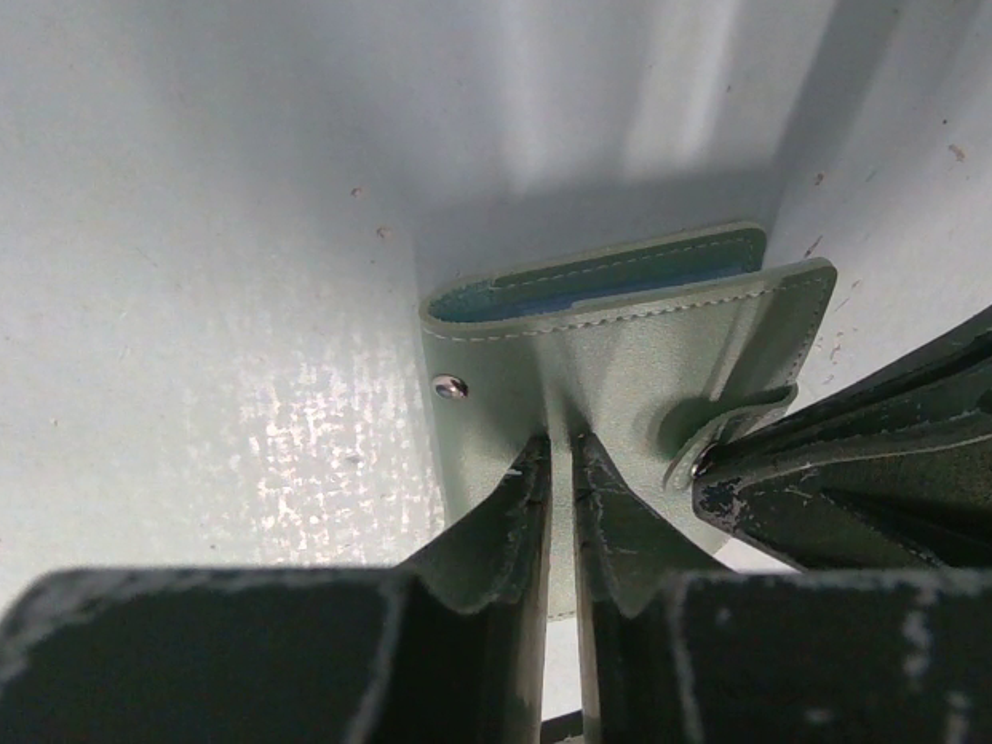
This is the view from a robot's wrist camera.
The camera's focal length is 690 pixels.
### Measure the sideways offset of the small metal stud at pixel [451, 388] from the jaws. (in centimeters)
Left by 2.0 centimetres.

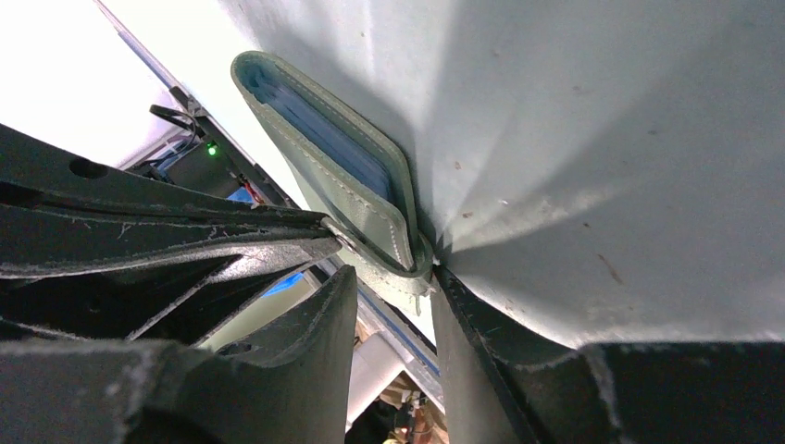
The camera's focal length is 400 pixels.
### Measure the sideways offset of the card holder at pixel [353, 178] from the jaws. (in centimeters)
Left by 1.1 centimetres.

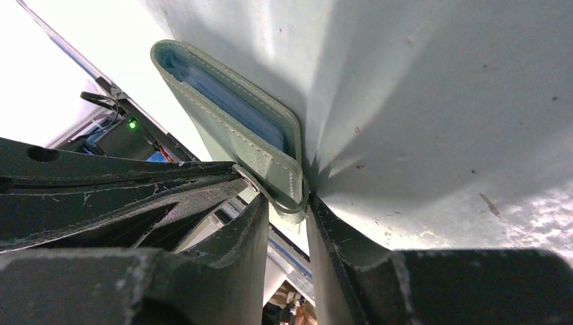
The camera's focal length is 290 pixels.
### Measure the sideways offset of the card holder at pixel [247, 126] from the jaws. (in centimeters)
Left by 1.4 centimetres.

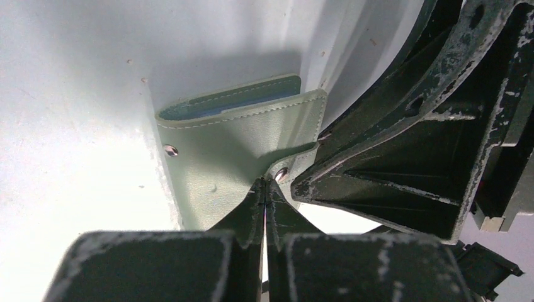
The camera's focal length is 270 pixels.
### Measure the sideways offset of the card holder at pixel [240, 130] from the jaws. (in centimeters)
Left by 1.2 centimetres.

